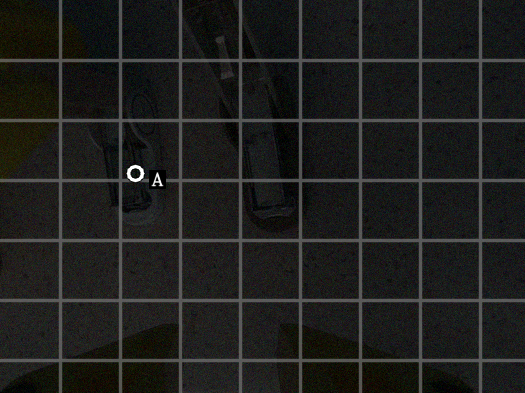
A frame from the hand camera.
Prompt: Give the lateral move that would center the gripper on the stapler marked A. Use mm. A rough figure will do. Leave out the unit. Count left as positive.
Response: 46

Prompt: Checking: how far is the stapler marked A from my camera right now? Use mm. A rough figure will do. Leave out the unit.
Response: 193

